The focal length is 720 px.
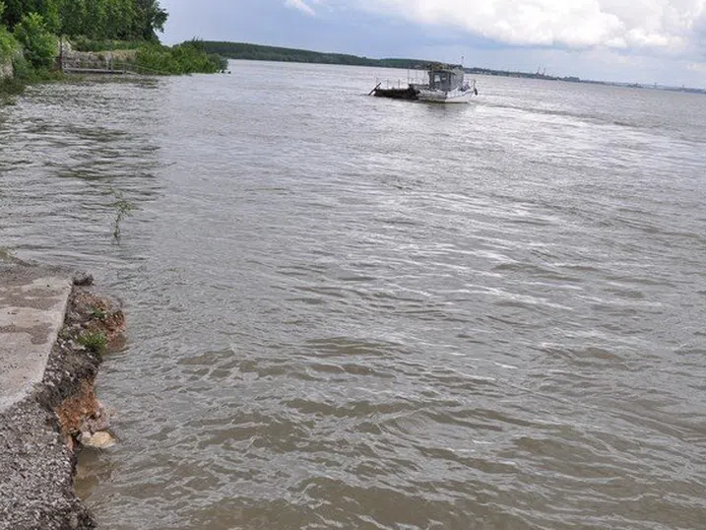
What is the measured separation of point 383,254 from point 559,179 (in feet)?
39.4

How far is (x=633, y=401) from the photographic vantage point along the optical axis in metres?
7.57

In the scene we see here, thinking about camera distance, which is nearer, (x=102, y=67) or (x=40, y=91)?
(x=40, y=91)

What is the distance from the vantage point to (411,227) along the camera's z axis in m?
14.6

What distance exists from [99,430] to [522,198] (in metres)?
14.5

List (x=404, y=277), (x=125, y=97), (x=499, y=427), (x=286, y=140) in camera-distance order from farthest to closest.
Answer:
(x=125, y=97) > (x=286, y=140) > (x=404, y=277) > (x=499, y=427)

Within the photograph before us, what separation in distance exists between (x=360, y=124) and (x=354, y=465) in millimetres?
34151

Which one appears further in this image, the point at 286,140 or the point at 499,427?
the point at 286,140

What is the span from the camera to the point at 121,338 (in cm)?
799

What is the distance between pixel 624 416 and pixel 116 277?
22.6 ft

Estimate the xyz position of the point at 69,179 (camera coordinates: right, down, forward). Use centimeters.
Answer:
(-659, -198, 1668)

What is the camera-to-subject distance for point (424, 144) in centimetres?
3091

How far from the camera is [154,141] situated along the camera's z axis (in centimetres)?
2451

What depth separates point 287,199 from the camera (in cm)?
1642

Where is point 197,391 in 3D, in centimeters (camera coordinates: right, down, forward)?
(-153, 125, 706)

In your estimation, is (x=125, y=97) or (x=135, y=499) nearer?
(x=135, y=499)

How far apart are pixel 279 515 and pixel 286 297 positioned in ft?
15.8

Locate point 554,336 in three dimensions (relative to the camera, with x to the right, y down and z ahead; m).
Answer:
(2.58, 0.91, 9.12)

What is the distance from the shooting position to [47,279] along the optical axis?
852cm

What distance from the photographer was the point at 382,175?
69.1 ft

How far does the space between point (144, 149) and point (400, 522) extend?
19262 mm

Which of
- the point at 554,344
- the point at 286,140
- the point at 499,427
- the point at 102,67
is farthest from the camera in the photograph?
the point at 102,67

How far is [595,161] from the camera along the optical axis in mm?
28451
